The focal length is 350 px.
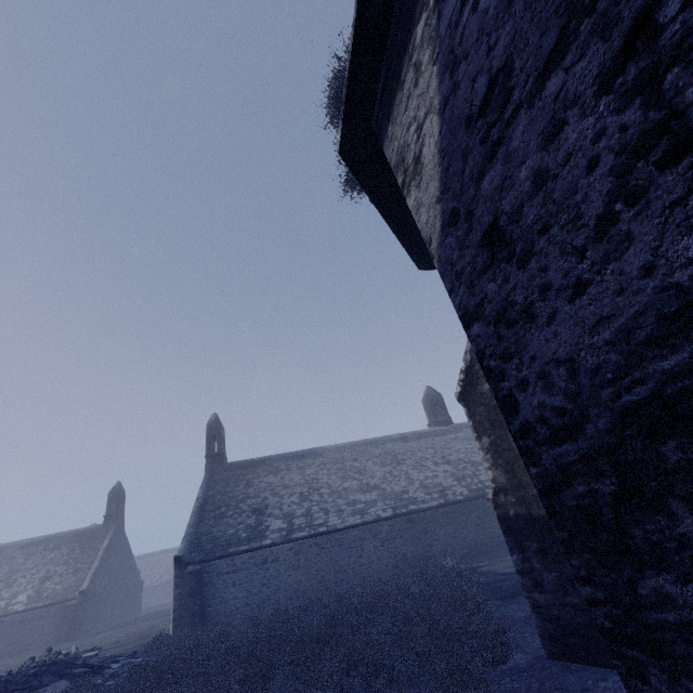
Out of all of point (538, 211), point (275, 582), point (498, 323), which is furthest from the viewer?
point (275, 582)

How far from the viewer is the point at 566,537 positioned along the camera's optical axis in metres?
2.46

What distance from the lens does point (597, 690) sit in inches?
157

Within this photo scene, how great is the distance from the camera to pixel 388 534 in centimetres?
1964

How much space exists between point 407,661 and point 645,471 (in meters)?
5.40

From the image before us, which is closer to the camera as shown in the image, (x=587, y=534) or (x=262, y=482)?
(x=587, y=534)

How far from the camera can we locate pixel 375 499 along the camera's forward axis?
21422mm

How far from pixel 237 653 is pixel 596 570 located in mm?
8775

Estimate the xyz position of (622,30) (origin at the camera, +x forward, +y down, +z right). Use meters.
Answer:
(1.77, -1.62, 1.41)

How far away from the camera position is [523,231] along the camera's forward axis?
2553 mm

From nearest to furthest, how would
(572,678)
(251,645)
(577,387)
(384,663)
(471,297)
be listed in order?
(577,387) < (471,297) < (572,678) < (384,663) < (251,645)

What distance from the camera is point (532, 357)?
260cm

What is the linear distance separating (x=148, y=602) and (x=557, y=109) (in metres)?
87.9

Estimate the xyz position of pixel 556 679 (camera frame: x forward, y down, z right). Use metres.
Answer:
(4.43, 4.26, 2.68)

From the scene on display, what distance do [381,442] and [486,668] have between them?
24.3 m

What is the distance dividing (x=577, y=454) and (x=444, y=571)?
45.9ft

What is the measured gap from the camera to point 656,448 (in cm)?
182

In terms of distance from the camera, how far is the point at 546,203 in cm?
233

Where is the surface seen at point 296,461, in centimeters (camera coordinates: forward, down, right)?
(2616, 871, -380)

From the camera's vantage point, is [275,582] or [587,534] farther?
[275,582]

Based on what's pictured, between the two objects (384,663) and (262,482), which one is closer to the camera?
(384,663)

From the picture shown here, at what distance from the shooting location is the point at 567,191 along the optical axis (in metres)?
2.17

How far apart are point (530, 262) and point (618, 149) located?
0.81 m
